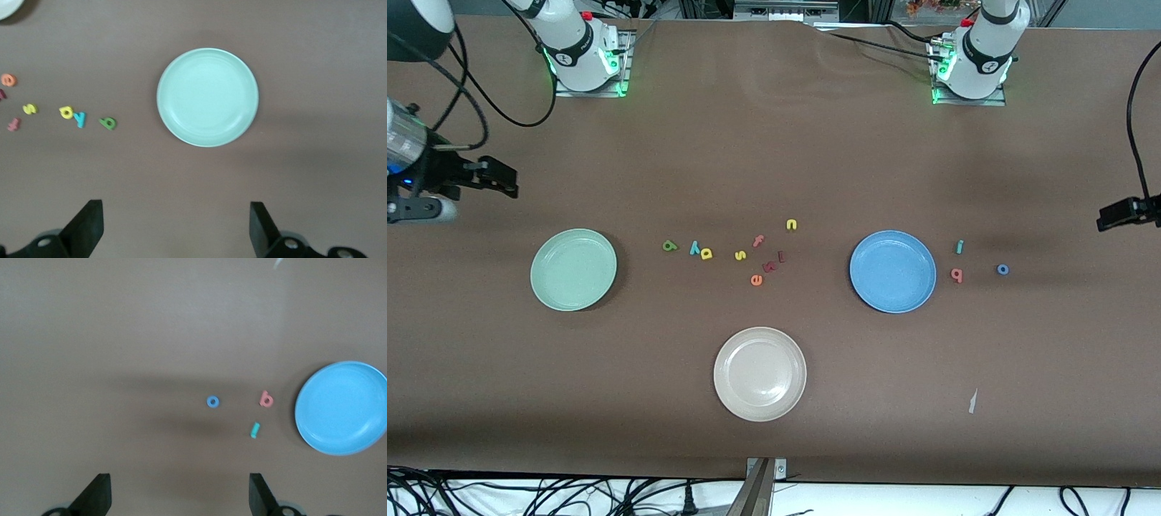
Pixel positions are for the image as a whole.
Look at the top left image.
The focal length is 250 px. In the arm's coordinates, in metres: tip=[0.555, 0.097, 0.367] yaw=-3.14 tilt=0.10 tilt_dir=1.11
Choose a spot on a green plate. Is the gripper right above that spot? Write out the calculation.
Green plate: at (208, 97)
Going straight down, the gripper lands at: (195, 109)
Error right in the picture ≈ 0.027 m
Error up in the picture ≈ 0.024 m
Picture right, in the arm's axes = (cos(yaw), sin(yaw)) = (cos(-3.14), sin(-3.14)) = (-1.000, -0.002)
Picture up, in the arm's axes = (-sin(yaw), cos(yaw)) = (0.002, -1.000)
Move = error right × picture right + error up × picture up = 0.027 × (-1.000, -0.002) + 0.024 × (0.002, -1.000) = (-0.027, -0.024) m
New position = tip + move = (0.555, 0.097) + (-0.027, -0.024) = (0.528, 0.073) m
Distance to move = √((-0.027)² + (-0.024)²) = 0.036 m
Lined up (within 0.02 m)? 0.036 ≥ 0.02, so no
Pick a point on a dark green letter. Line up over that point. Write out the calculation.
Dark green letter: at (107, 122)
Going straight down, the gripper lands at: (195, 109)
Error right in the picture ≈ -0.190 m
Error up in the picture ≈ -0.029 m
Picture right, in the arm's axes = (cos(yaw), sin(yaw)) = (cos(-3.14), sin(-3.14)) = (-1.000, -0.002)
Picture up, in the arm's axes = (-sin(yaw), cos(yaw)) = (0.002, -1.000)
Move = error right × picture right + error up × picture up = -0.190 × (-1.000, -0.002) + (-0.029) × (0.002, -1.000) = (0.190, 0.029) m
New position = tip + move = (0.555, 0.097) + (0.190, 0.029) = (0.745, 0.126) m
Distance to move = √(0.190² + 0.029²) = 0.192 m
Lined up already (within 0.02 m)? 0.192 ≥ 0.02, so no
